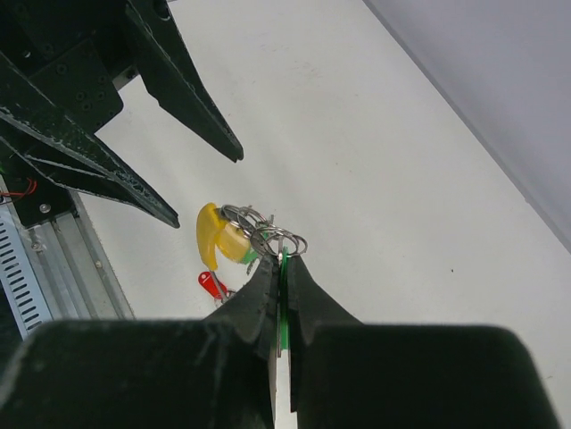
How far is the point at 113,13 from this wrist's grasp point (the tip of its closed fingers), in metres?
0.144

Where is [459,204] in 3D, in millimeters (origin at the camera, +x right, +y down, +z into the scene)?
(315, -23, 632)

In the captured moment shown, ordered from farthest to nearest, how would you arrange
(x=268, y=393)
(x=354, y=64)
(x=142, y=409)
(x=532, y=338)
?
1. (x=354, y=64)
2. (x=532, y=338)
3. (x=268, y=393)
4. (x=142, y=409)

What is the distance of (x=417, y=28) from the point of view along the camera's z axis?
73.2 cm

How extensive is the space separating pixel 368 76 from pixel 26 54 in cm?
65.9

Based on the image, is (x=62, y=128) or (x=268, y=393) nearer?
(x=268, y=393)

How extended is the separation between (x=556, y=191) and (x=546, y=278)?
0.164 m

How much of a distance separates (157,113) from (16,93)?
1.603 ft

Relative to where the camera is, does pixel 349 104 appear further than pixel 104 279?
Yes

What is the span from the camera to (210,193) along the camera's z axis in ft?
1.819

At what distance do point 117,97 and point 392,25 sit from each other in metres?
0.762

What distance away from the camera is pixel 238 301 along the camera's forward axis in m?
0.091

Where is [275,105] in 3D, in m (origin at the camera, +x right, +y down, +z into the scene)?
(-0.021, -0.207, 0.642)

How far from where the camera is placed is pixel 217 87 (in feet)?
2.077

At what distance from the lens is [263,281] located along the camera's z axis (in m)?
0.106

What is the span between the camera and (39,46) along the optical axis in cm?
15.4

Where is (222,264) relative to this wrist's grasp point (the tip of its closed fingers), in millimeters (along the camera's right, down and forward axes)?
(-94, 52, 368)

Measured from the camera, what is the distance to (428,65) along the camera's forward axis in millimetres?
749

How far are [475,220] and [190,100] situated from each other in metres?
0.598

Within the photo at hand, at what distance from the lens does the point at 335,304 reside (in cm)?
8.8

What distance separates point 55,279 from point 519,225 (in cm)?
77.0

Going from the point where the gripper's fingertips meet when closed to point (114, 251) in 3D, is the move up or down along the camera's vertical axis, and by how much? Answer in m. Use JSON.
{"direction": "down", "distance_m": 0.032}

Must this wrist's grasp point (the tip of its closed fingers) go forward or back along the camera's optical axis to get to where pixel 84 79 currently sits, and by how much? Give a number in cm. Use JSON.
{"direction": "forward", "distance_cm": 3.0}

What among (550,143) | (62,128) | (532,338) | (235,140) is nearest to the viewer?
(62,128)

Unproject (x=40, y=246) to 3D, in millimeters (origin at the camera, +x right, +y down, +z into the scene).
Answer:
(-346, 41, 483)

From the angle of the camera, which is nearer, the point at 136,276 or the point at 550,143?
the point at 136,276

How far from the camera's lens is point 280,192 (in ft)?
1.895
